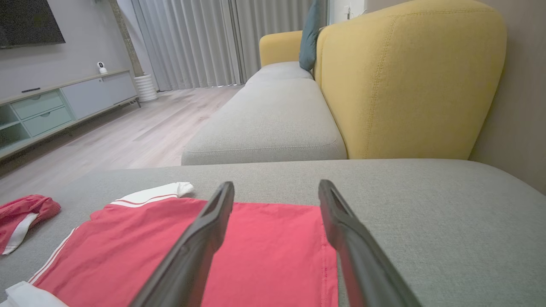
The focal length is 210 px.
Does pixel column 280, row 65 lie beyond 3m of the camera? (Y/N)
=> N
Give me the depth of pixel column 126, row 113. (Unit: meters) Answer in a sentence.
=> Looking through the camera, pixel column 126, row 113 is about 2.73m away.
camera to pixel column 449, row 172 distance pls
(Unit: meters) Answer in a sentence.
=> Pixel column 449, row 172 is at a depth of 0.41m.
Say which is nearer to the lens: pixel column 65, row 13 or pixel column 242, row 82. Answer in a sentence.
=> Weighing pixel column 65, row 13 against pixel column 242, row 82 for camera distance, the nearer is pixel column 65, row 13.
